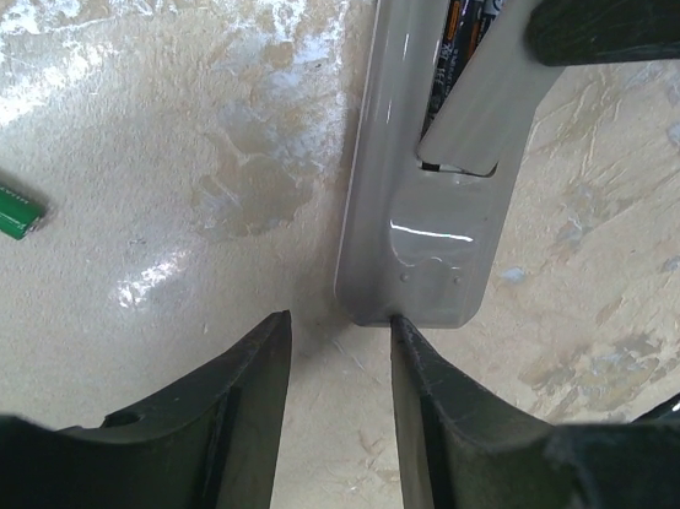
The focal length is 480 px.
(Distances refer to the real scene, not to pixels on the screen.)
dist pixel 66,229 to pixel 543,95?
Answer: about 14 centimetres
Looking at this photo, what's the depth of pixel 551,229?
Answer: about 17 centimetres
camera distance: pixel 268,57 less than pixel 582,44? (Y/N)
Answer: N
